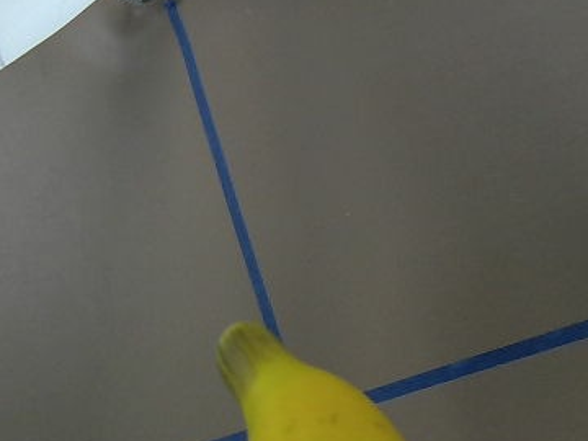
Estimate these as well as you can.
In this picture, how far from the camera is pixel 213,302?
59.3 centimeters
i need the depth for pixel 249,316
57.6 centimeters
Which of these is closer to the viewer: pixel 301,278 or pixel 77,92?
Pixel 301,278
Would you say pixel 549,320 lies more than 100 centimeters from where the camera is? (yes/no)
No
How much distance separates the camera from pixel 293,147?
56.9 centimeters
What's the length of the vector from pixel 293,147 to pixel 549,320?
22.1 centimeters
camera to pixel 98,325 distance pls
64.9 centimeters
